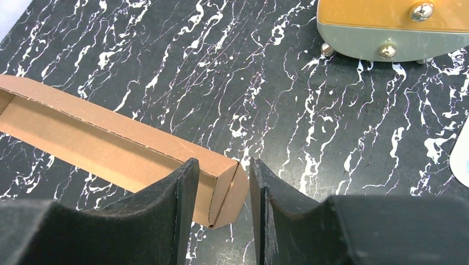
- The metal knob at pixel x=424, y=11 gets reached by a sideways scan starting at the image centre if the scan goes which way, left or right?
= right
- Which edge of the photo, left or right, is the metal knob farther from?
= left
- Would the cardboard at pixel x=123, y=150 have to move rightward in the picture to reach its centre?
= yes
